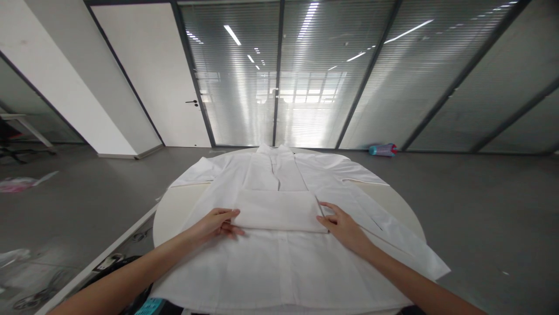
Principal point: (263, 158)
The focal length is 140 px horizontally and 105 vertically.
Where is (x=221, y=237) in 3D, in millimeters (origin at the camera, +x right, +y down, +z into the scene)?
(-98, 247, 324)

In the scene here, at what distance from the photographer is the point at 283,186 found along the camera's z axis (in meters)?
0.480

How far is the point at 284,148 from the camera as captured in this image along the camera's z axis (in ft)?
2.449

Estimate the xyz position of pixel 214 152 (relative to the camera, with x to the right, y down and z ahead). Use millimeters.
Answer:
(-840, -109, 2377)

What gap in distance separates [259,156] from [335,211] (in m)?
0.430

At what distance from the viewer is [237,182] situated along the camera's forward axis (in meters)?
0.509

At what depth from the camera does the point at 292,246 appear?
304 mm

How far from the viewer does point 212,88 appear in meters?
4.907

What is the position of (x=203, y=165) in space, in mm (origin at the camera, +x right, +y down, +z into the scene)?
(-266, 44, 612)

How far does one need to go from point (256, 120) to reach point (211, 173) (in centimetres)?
502.6

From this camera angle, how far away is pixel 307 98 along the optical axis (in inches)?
279.84

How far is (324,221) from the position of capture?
1.096 ft

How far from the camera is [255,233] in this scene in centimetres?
33.2

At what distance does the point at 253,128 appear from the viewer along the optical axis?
16.781 feet
